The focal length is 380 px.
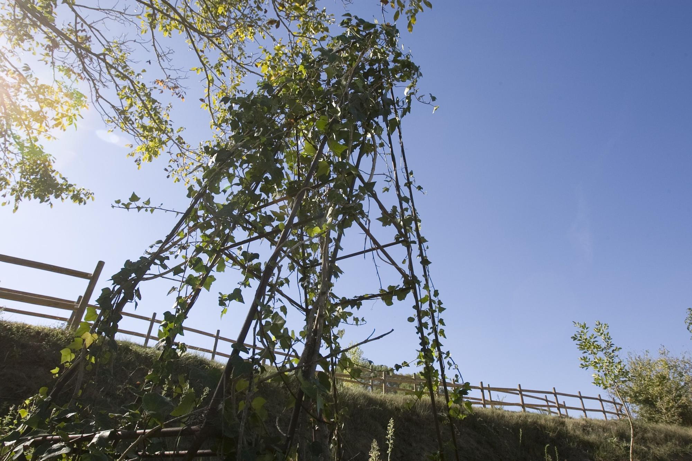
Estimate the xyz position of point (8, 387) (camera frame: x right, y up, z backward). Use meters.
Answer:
(-4.08, -1.89, -4.62)

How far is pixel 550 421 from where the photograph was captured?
10445 mm

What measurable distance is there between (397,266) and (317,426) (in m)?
0.68

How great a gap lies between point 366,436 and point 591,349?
16.8 feet

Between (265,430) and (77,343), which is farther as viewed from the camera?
(77,343)

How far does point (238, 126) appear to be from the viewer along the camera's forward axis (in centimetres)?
153

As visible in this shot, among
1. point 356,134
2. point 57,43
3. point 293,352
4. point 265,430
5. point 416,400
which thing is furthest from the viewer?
point 57,43

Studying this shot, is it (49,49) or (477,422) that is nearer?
(49,49)

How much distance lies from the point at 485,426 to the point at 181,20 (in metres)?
9.71

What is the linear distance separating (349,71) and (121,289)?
1165mm

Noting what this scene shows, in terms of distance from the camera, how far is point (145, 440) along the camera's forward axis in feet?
3.15

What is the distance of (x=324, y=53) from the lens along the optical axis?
59.2 inches

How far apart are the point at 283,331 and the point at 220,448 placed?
0.31 m

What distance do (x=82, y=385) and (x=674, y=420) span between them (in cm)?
2122

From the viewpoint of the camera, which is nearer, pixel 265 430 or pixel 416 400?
pixel 265 430

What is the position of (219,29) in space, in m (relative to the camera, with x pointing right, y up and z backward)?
(-1.34, 2.12, -4.03)

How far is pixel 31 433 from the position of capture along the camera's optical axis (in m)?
0.98

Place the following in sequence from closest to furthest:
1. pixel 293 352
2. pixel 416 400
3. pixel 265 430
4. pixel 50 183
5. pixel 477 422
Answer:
pixel 265 430 < pixel 293 352 < pixel 416 400 < pixel 50 183 < pixel 477 422

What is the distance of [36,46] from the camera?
487 centimetres

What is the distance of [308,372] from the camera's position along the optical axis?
1066mm

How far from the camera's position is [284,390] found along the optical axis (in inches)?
257

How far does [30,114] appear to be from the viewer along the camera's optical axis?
5.15 metres

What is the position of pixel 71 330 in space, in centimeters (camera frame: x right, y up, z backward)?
(-406, -148, -566)
